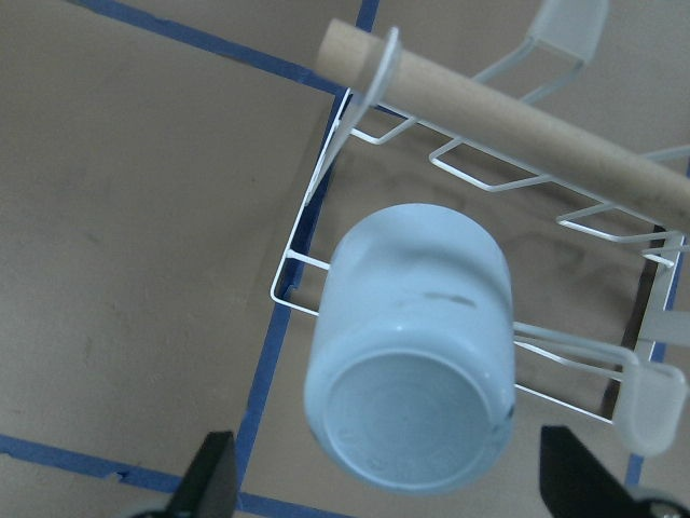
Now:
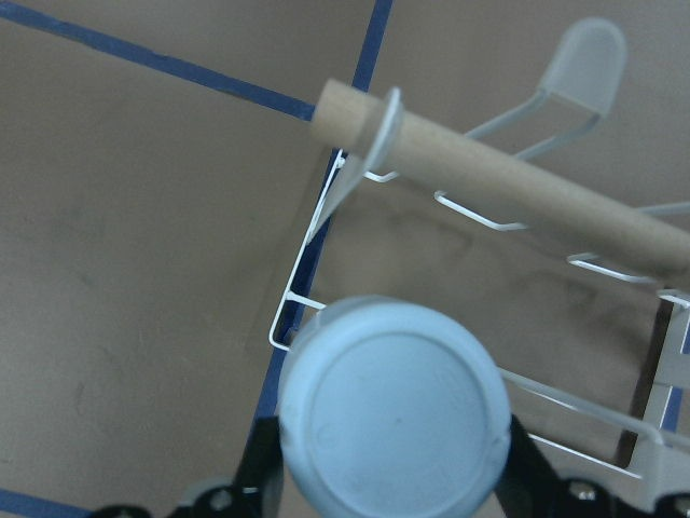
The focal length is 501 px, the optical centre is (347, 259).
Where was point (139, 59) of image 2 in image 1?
[141, 24]
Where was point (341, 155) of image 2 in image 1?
[338, 118]
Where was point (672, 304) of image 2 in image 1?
[656, 264]
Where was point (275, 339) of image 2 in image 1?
[276, 295]
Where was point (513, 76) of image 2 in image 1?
[506, 42]
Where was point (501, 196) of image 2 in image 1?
[491, 128]
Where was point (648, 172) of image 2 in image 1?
[635, 137]
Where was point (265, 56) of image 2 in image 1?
[264, 21]
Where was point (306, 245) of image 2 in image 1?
[306, 204]
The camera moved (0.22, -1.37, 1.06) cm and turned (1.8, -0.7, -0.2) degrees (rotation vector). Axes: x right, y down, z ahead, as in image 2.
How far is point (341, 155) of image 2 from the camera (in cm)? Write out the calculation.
Match in image 1: (338, 118)
Lens distortion: small
With the camera's turn undone = (338, 118) rotated by (-1.8, 0.7, 0.2) degrees = (345, 135)
Parallax in y = 135 - 155 = -20 px
Pixels from centre = 135 - 259 = -124 px
Depth = (focal length * move down - pixels from centre * move ahead) / parallax = (501 * (-1.37) - (-124) * 1.06) / (-20) = (-686.37 - (-131.44)) / (-20) = -554.93 / (-20) = 27.7 cm
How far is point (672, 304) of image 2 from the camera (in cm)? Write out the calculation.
Match in image 1: (656, 264)
Lens distortion: small
With the camera's turn undone = (656, 264) rotated by (-1.8, 0.7, 0.2) degrees = (665, 281)
Parallax in y = 281 - 304 = -23 px
Pixels from centre = 281 - 259 = 22 px
Depth = (focal length * move down - pixels from centre * move ahead) / parallax = (501 * (-1.37) - 22 * 1.06) / (-23) = (-686.37 - 23.32) / (-23) = -709.69 / (-23) = 30.9 cm
